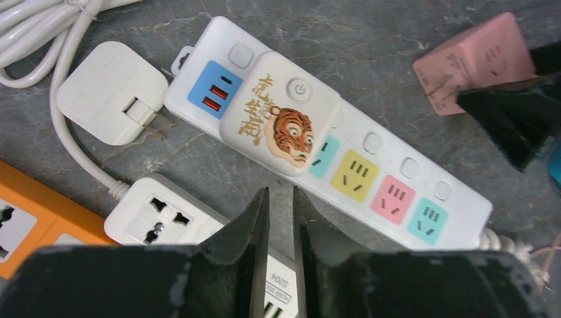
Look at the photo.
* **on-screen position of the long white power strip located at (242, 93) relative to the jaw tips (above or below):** above
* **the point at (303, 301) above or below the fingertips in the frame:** below
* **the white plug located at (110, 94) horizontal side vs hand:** left
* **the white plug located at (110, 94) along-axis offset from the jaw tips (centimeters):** 8
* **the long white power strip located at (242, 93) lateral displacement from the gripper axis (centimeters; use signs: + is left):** 2
